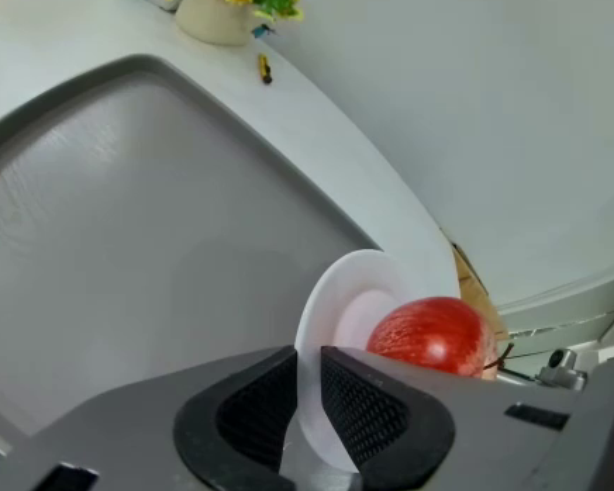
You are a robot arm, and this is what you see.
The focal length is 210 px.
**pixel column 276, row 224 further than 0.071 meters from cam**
yes

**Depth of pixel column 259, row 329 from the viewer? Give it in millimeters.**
131

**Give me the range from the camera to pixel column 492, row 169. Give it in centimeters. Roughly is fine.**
50

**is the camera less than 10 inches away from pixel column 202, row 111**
yes

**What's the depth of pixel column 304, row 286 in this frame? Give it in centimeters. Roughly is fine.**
17

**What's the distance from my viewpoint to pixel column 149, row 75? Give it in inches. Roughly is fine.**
5

